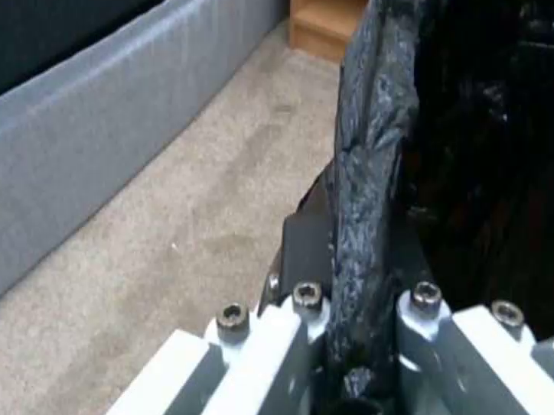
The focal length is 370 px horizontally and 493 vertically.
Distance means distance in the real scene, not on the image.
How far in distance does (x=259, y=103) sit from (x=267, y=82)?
73mm

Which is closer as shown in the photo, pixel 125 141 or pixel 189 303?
pixel 189 303

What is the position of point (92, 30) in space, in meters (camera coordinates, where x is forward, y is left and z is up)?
(0.587, 0.278, 0.202)

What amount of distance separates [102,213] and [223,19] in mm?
396

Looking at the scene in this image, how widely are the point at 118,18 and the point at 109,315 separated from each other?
35.2 cm

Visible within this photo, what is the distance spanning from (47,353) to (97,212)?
0.196 meters

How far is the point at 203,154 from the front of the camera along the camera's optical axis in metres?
0.746

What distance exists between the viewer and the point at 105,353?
1.675 feet

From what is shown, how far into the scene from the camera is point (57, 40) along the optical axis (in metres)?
0.545

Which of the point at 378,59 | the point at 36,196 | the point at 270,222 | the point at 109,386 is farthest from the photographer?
the point at 270,222

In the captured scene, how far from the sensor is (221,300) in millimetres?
562

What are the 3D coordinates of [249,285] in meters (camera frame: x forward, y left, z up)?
(0.578, 0.040, -0.089)

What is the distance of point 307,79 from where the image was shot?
92.3 centimetres

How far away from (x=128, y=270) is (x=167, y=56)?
29.8 cm

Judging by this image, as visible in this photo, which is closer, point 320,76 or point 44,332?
point 44,332

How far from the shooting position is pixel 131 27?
63.0 centimetres

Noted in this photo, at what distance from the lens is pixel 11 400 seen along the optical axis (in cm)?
47.4

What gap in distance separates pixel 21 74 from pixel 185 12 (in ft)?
0.948

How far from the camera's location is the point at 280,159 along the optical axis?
75.0cm

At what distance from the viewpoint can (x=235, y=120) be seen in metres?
0.815

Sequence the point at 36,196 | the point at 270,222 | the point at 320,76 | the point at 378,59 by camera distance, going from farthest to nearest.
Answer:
the point at 320,76, the point at 270,222, the point at 36,196, the point at 378,59

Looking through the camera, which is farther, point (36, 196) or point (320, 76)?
point (320, 76)

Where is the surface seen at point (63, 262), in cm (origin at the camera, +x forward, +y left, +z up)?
(59.1, 32.1, -6.2)
